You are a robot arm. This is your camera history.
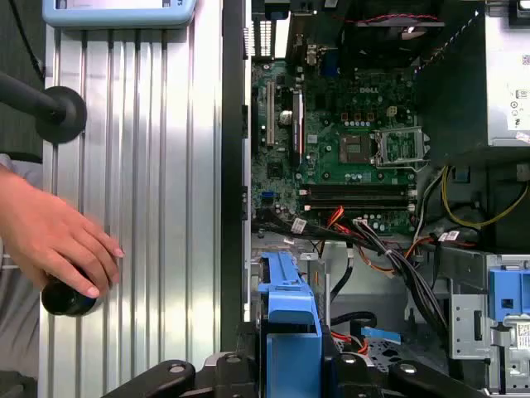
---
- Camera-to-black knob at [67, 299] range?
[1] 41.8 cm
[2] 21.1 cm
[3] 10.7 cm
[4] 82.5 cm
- 1
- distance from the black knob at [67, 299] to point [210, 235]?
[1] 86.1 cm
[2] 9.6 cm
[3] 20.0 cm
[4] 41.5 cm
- 3
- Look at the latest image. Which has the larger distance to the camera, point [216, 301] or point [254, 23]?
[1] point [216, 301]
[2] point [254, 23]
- 1
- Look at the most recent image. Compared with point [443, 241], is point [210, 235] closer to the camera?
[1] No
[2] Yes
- 1
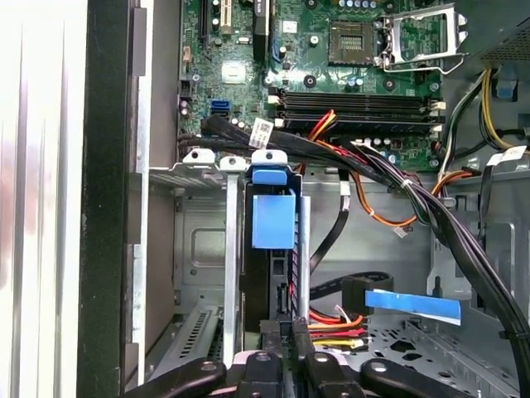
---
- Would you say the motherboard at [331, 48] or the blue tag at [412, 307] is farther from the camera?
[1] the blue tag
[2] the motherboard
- 2
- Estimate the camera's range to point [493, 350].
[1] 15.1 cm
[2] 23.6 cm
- 2
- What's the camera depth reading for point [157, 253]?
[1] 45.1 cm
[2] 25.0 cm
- 2
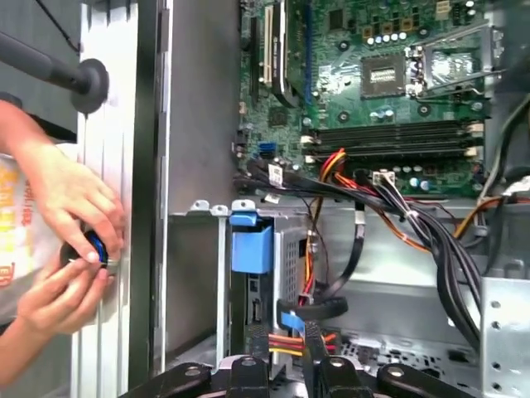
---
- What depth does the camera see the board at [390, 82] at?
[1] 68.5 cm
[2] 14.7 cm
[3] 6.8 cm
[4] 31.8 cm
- 4
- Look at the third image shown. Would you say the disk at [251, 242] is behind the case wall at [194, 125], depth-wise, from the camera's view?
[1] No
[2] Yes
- 1
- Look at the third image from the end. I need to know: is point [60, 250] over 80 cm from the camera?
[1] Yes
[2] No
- 2
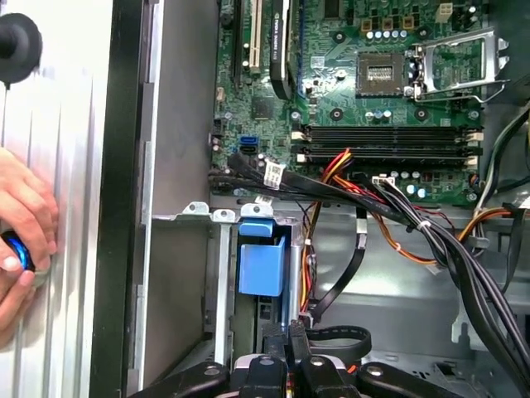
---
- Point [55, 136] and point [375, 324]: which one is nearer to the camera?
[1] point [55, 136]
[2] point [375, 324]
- 2
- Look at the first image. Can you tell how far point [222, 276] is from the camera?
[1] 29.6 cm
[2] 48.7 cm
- 1
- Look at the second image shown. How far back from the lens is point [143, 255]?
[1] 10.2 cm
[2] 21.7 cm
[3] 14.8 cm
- 3
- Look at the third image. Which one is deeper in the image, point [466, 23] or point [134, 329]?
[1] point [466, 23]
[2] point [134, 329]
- 1
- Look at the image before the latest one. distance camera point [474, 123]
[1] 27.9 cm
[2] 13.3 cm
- 1
